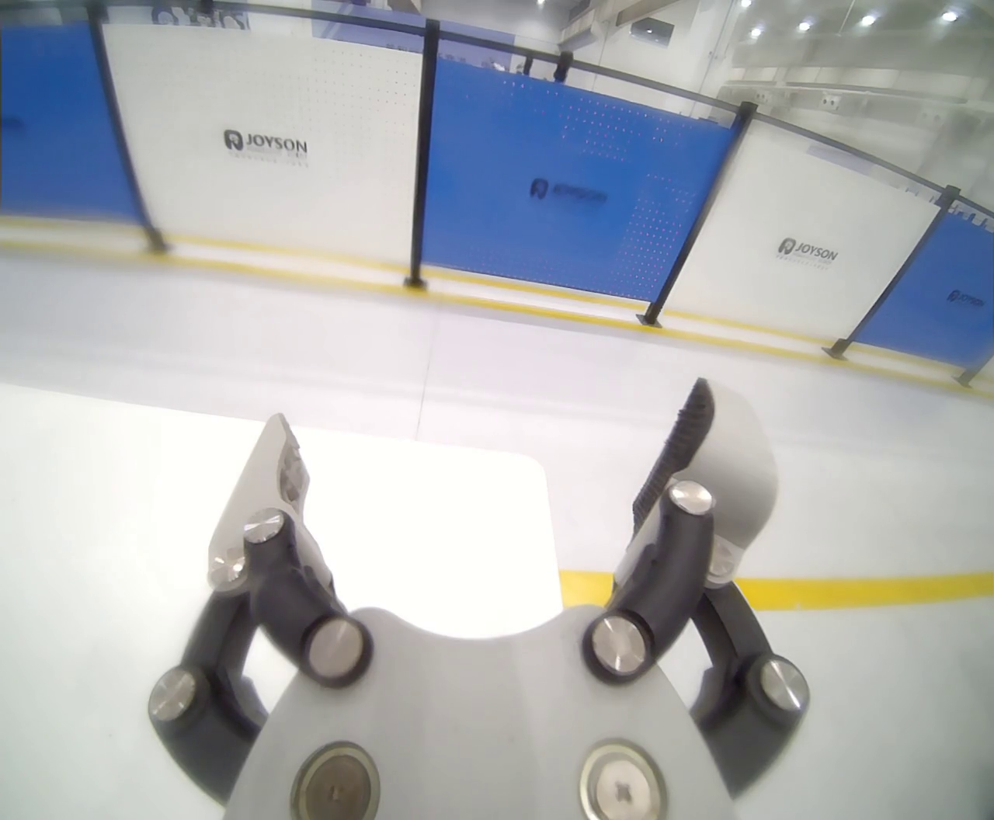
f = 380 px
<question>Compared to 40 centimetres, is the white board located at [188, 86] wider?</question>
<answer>Yep.</answer>
